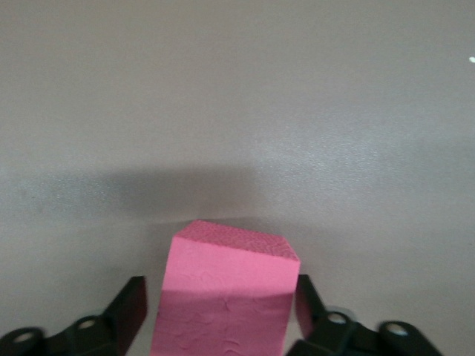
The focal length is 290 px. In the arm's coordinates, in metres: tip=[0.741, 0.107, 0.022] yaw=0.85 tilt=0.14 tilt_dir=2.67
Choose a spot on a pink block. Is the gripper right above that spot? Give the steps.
Pink block: pixel (230, 281)
Going straight down, the gripper lands at: (220, 283)
Gap right in the image ≈ 0.007 m
Gap up in the image ≈ 0.013 m
Image right, in the arm's axes = (cos(yaw), sin(yaw)) = (cos(0.85), sin(0.85)) = (0.660, 0.751)
Image up, in the arm's axes = (-sin(yaw), cos(yaw)) = (-0.751, 0.660)
Move = gap right × image right + gap up × image up = 0.007 × (0.660, 0.751) + 0.013 × (-0.751, 0.660) = (-0.005, 0.014) m
Target = tip + move = (0.741, 0.107) + (-0.005, 0.014) = (0.736, 0.121) m
Length of the move = √((-0.005)² + 0.014²) = 0.015 m
Lined up (within 0.02 m)? 0.015 < 0.02, so yes
